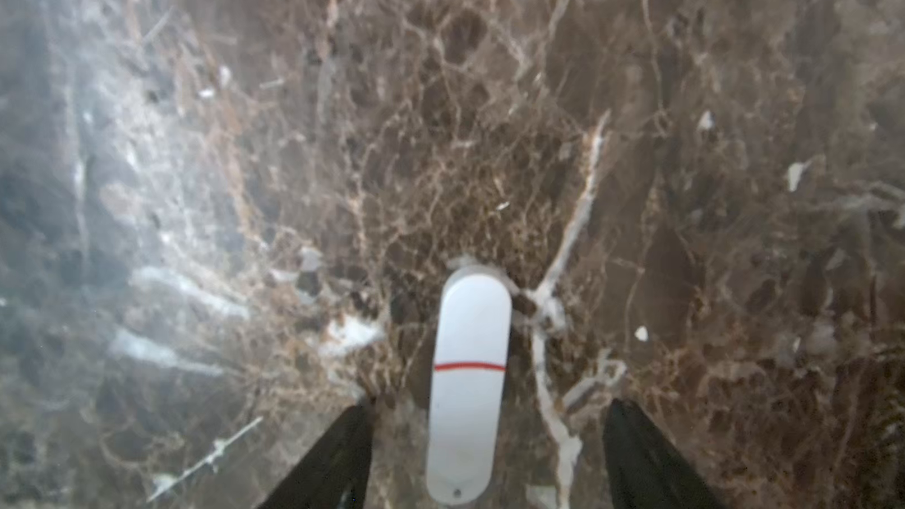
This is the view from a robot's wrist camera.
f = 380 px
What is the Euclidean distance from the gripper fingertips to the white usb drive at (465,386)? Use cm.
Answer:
roughly 1.4 cm
